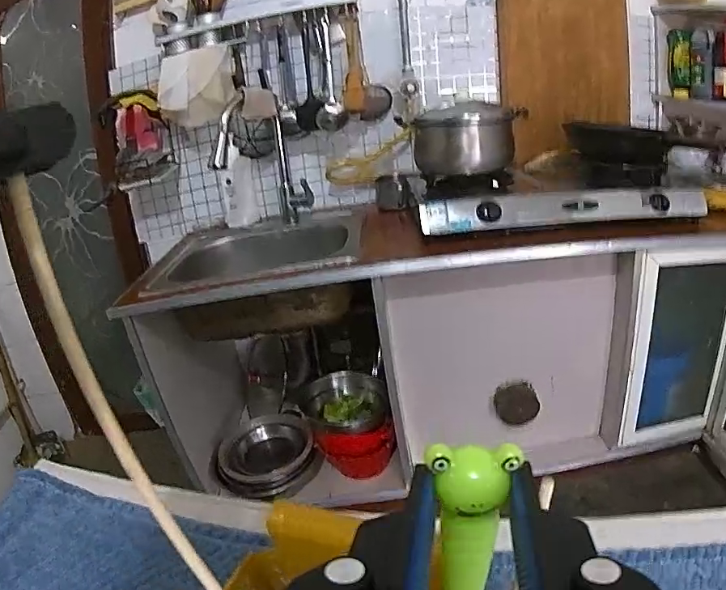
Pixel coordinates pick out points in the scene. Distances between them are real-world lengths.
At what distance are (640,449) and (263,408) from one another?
1.197 metres

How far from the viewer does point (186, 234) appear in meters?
1.598

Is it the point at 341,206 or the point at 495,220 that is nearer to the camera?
the point at 495,220

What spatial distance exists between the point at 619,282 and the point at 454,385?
1.567 ft

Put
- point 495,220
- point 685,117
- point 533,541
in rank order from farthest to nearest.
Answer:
point 685,117 > point 495,220 > point 533,541

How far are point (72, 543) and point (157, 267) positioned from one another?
0.937 meters

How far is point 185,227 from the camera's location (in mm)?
1588

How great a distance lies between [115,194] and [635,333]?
164.2 centimetres

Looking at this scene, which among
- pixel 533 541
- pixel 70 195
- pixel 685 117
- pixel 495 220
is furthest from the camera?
pixel 70 195

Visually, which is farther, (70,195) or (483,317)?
(70,195)

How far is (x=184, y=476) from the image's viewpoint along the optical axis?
1612 mm

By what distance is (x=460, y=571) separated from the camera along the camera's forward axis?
0.114 m

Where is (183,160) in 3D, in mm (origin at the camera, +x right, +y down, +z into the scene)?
(-592, -435, 1503)

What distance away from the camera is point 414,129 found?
45.73 inches

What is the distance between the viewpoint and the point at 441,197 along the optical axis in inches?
42.75

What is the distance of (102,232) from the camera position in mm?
1612

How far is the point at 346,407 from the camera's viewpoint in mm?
1326

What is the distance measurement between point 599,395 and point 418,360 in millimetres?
537

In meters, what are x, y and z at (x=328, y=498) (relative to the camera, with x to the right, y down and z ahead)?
(-0.109, 0.537, 1.257)

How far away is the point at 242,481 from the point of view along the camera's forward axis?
1224 mm

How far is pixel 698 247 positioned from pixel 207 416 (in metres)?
1.384

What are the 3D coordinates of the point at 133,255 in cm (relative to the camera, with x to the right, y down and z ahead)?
(-80.9, -15.2, 161.7)
